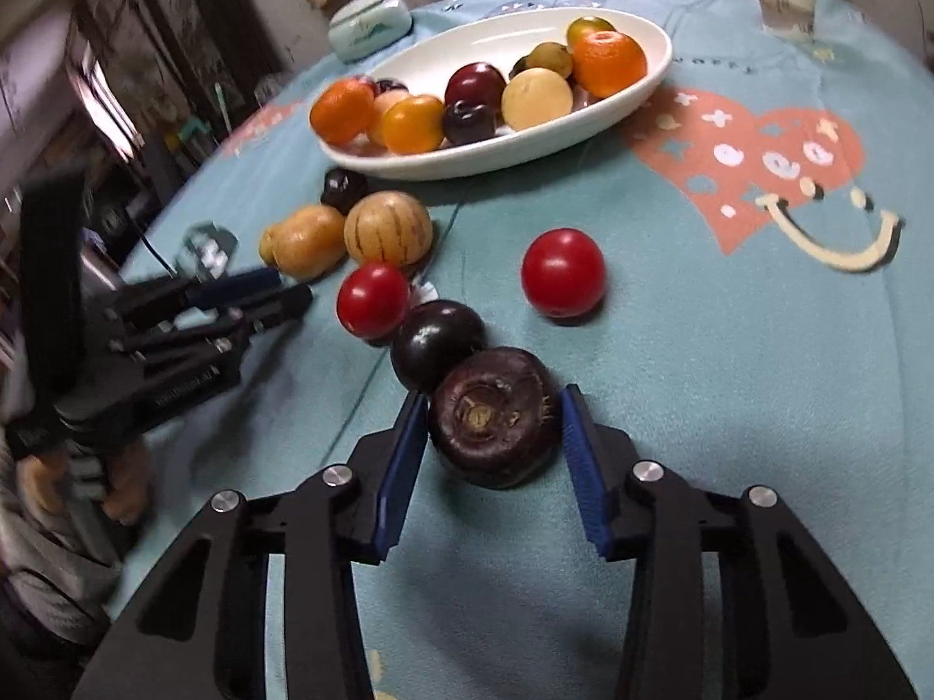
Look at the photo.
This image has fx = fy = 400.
Q: need width of the dark wrinkled fruit at <495, 423>
A: 40 mm
Q: Identify the one closer to the camera: the white plate at <499, 40> or the dark wrinkled fruit at <495, 423>.
A: The dark wrinkled fruit
